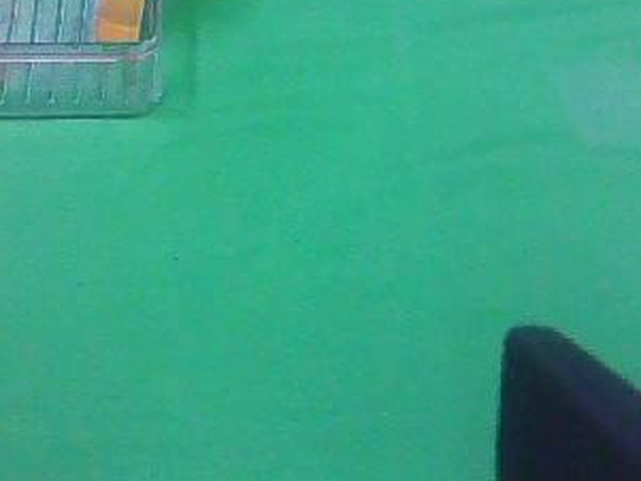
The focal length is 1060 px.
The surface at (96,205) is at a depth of 42.4 centimetres.
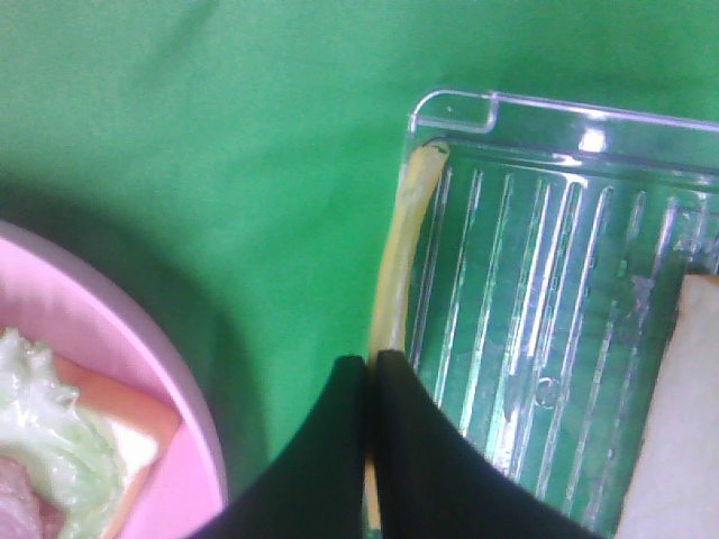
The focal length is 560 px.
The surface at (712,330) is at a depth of 17.6 centimetres.
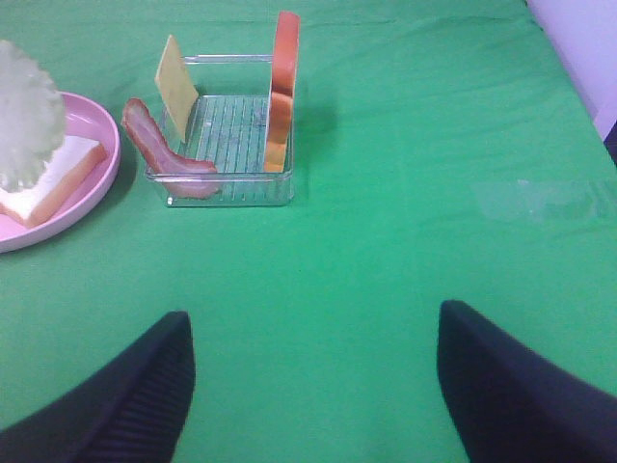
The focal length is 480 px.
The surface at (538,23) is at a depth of 66.3 centimetres.
